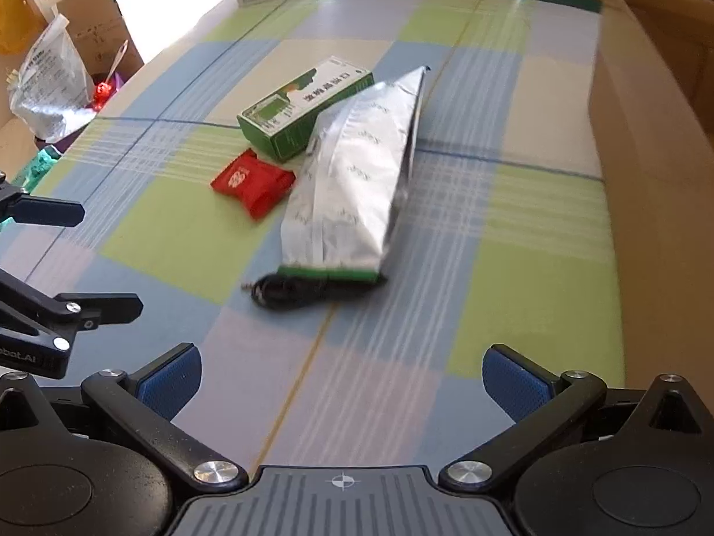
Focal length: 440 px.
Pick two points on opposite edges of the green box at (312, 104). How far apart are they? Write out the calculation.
True span ≈ 12.1 cm
Edges: (251, 144), (368, 70)
Span in pixels = √((368 − 251)² + (144 − 70)²) = 138 px
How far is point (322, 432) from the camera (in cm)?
21.4
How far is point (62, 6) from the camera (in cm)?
92.2
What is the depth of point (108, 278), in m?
0.309
